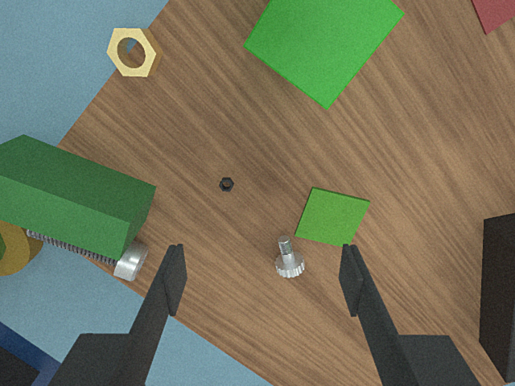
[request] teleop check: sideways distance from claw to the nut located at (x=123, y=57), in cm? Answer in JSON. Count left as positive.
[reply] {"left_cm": 9}
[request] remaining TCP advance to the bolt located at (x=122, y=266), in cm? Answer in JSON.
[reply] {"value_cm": 9}
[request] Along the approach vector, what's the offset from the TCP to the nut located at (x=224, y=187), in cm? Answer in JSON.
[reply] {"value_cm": 11}
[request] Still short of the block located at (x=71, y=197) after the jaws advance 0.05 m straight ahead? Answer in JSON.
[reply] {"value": true}
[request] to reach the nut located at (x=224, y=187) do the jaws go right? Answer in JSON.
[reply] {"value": false}
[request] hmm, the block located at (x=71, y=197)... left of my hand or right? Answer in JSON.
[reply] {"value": "left"}
